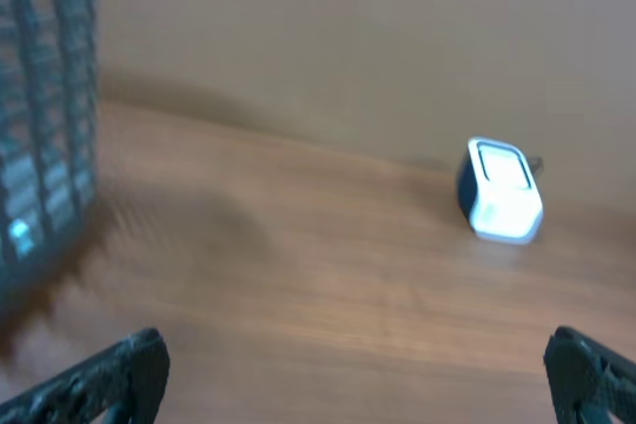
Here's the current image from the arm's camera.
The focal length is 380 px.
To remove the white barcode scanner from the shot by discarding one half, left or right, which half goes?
right
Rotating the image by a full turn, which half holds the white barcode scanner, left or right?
right
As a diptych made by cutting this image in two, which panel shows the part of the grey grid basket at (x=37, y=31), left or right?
left
